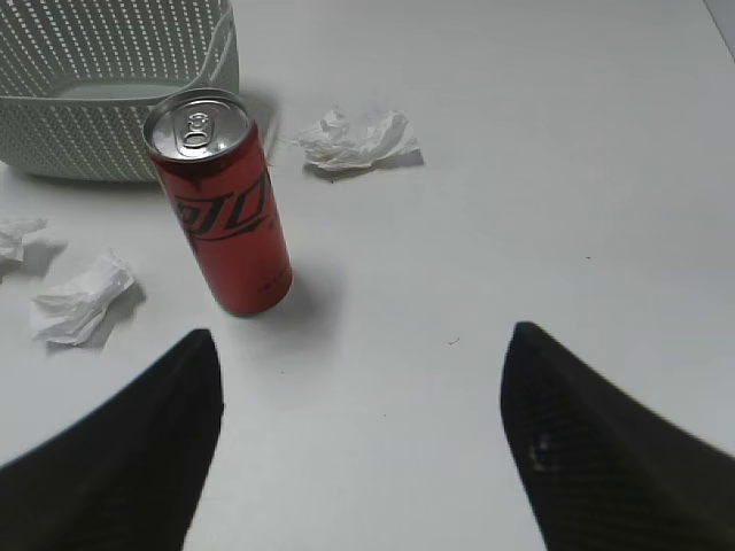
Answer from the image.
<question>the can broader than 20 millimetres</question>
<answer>yep</answer>
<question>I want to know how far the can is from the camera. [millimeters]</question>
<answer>280 millimetres from the camera.</answer>
